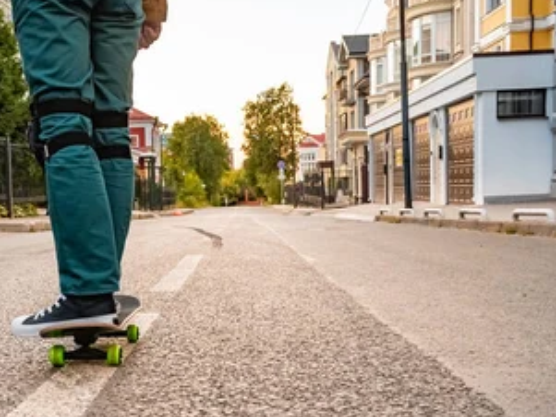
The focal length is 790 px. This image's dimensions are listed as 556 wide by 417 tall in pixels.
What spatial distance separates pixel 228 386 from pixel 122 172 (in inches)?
39.8

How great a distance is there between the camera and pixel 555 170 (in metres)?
20.9

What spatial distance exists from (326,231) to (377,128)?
25.4m

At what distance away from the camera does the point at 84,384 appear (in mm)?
2158

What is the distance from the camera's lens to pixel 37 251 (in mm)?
8454

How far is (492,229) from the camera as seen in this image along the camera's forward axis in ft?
38.3

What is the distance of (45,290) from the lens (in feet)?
14.9

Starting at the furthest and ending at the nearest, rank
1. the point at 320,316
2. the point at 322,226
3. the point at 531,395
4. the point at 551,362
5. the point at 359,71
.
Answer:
the point at 359,71, the point at 322,226, the point at 320,316, the point at 551,362, the point at 531,395

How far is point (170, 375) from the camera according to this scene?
229cm

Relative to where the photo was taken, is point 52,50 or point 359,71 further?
point 359,71

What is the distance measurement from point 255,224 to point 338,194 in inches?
1223

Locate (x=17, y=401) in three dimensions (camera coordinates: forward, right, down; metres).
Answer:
(1.98, -0.68, 0.50)

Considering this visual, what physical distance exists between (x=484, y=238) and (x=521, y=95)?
1274 centimetres

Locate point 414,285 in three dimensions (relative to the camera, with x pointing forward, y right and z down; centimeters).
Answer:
(482, 81, 46)

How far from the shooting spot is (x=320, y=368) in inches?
94.8

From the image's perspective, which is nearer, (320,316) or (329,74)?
(320,316)

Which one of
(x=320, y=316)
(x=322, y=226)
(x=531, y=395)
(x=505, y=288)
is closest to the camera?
(x=531, y=395)

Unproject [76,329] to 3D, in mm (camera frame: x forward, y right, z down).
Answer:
(2414, -631, 379)

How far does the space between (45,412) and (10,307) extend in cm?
212

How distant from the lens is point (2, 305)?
12.8 ft

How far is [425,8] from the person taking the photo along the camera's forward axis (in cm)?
3910

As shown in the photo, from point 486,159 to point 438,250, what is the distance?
48.4 ft
